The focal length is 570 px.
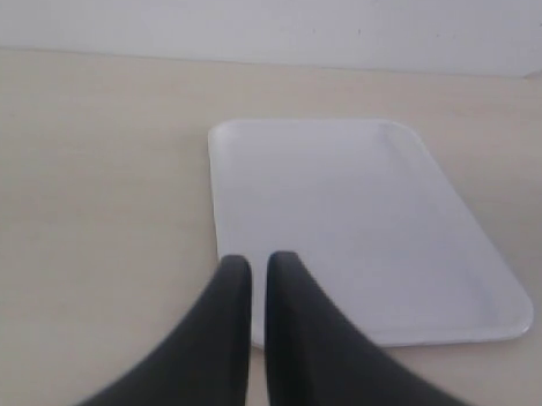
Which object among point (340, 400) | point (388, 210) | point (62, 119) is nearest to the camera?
point (340, 400)

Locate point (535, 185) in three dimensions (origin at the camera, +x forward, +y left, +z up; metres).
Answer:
(0.507, -0.232, 0.016)

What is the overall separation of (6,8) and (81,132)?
220 mm

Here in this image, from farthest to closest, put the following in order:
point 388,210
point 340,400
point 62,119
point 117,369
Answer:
point 62,119, point 388,210, point 117,369, point 340,400

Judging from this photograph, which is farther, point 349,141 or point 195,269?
point 349,141

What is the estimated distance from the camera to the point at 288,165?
495 mm

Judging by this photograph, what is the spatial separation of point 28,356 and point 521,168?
434 mm

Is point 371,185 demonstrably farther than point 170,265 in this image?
Yes

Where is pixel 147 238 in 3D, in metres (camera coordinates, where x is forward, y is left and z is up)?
(0.411, 0.089, -0.025)

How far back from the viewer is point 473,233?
0.440m

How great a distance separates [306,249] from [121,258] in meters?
0.130

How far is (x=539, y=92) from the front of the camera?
666 millimetres

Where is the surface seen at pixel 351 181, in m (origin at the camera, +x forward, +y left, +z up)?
(0.485, -0.069, 0.018)

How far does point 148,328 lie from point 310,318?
0.903ft

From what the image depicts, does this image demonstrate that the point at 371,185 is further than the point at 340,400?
Yes

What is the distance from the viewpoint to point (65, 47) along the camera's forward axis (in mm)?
652

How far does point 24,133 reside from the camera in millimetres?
509

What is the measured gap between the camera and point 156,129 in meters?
0.534

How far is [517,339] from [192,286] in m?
0.206

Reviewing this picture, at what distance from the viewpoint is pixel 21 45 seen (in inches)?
25.53

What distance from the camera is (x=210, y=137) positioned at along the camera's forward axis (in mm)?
515

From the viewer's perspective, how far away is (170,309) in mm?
361

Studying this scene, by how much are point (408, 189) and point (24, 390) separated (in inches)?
12.60
